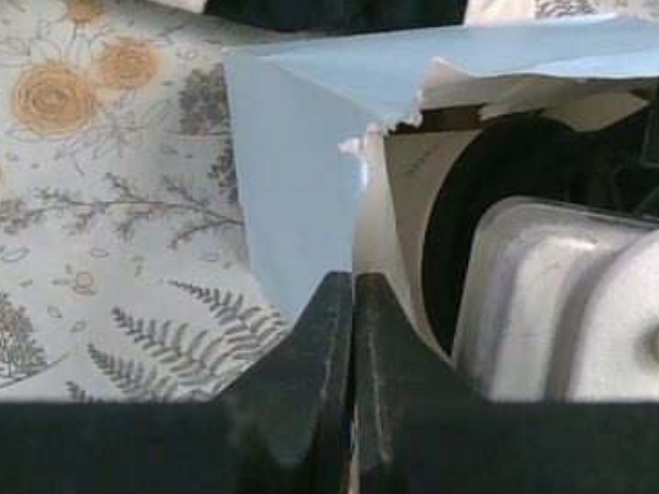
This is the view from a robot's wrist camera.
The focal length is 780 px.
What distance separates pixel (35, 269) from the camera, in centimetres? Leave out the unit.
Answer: 36.4
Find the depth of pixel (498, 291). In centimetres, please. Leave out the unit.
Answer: 9.5
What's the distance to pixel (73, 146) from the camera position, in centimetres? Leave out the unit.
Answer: 38.4
